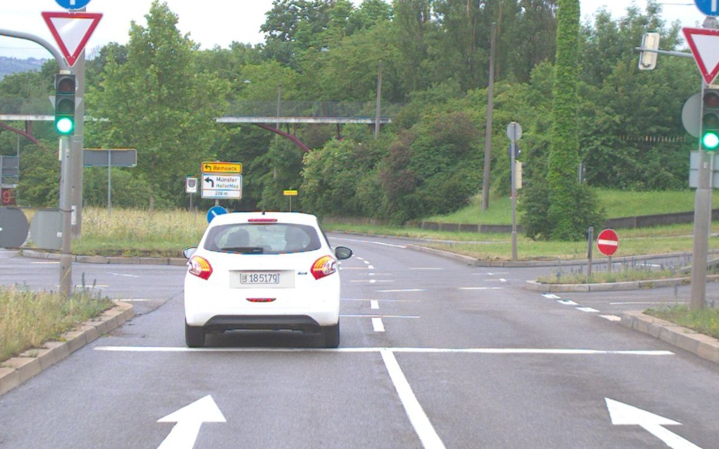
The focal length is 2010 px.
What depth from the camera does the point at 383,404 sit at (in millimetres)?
15701

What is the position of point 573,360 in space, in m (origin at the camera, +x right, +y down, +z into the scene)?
(2.14, 1.35, 20.23)

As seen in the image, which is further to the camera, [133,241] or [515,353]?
[133,241]

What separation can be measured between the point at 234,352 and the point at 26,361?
132 inches

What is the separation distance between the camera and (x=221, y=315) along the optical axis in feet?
67.4

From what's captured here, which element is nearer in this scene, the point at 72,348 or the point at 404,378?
the point at 404,378

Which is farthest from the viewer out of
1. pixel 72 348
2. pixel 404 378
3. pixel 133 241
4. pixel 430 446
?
pixel 133 241

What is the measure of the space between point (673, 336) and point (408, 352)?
4385 mm

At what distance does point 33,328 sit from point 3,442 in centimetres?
686

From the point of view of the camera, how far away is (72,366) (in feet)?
62.0

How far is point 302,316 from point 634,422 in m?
6.46

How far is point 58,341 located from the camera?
64.5ft

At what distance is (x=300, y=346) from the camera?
853 inches

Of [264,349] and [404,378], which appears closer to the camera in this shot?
[404,378]

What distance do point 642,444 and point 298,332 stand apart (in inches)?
339

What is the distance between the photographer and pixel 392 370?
18896mm

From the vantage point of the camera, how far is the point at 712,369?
19422mm

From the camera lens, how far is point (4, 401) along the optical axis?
1538cm

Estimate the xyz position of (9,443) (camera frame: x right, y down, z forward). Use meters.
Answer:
(-2.27, 1.41, 13.01)

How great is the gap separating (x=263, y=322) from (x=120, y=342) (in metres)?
2.52

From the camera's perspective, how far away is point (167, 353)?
68.2 feet

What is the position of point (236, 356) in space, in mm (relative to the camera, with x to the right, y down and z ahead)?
(-1250, 1334, 20489)

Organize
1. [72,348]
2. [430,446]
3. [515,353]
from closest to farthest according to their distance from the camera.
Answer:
[430,446] → [72,348] → [515,353]
